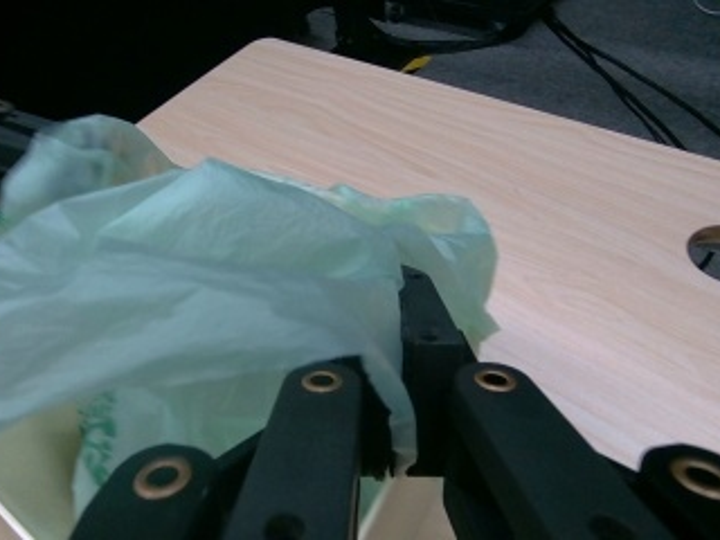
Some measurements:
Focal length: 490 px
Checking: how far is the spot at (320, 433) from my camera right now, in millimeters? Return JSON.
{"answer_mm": 63}
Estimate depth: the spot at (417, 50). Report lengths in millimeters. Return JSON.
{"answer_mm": 1684}
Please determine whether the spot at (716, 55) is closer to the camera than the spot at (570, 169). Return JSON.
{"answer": false}
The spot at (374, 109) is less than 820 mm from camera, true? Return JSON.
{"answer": true}
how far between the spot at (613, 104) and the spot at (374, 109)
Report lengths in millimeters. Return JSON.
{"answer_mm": 1188}
